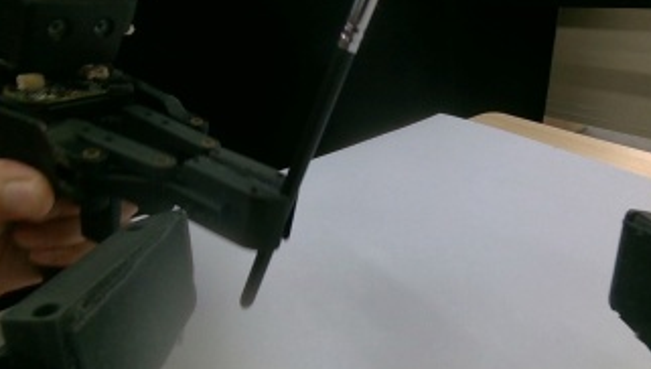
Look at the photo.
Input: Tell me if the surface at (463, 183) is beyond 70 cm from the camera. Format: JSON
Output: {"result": false}
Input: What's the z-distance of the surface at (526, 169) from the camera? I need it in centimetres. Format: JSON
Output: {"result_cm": 44.6}
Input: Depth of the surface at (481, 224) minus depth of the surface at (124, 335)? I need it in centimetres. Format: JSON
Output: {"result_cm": 30.6}
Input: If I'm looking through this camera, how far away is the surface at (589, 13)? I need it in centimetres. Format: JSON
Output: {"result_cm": 142.3}
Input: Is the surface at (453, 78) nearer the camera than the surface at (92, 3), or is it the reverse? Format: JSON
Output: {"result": "surface at (92, 3)"}
